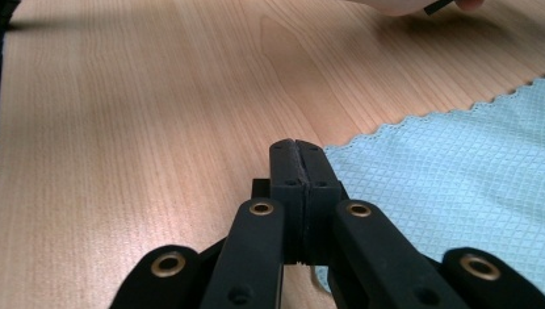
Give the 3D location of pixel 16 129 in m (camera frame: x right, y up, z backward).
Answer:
(-0.111, 0.011, -0.122)

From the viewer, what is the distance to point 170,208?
0.107m

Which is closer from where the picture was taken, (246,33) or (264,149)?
(264,149)

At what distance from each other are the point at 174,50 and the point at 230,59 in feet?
0.103

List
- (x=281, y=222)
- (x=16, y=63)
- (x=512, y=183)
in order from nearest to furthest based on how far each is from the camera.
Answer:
(x=281, y=222) → (x=512, y=183) → (x=16, y=63)

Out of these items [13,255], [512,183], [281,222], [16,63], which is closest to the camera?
[281,222]

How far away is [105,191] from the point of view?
11.0 centimetres

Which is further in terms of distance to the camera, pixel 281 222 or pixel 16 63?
pixel 16 63

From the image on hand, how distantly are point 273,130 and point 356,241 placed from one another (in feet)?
0.250

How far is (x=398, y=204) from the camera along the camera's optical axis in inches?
4.45

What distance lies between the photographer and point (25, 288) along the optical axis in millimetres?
91

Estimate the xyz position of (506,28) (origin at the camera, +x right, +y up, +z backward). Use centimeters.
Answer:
(14.7, 7.9, -18.0)

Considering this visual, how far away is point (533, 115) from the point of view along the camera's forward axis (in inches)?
5.59

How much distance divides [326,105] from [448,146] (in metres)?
0.058

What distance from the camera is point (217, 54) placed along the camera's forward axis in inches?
6.03

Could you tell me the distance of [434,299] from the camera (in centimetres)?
4.8

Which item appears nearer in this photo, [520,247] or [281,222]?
[281,222]

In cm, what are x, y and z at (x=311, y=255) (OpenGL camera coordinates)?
(1.1, -2.8, -7.9)

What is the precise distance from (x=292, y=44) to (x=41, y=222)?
142 millimetres

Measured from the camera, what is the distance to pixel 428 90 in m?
0.148

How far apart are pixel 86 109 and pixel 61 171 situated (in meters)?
0.032

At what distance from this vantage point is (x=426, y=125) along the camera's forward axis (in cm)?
13.5

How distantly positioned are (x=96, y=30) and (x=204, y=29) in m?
0.060
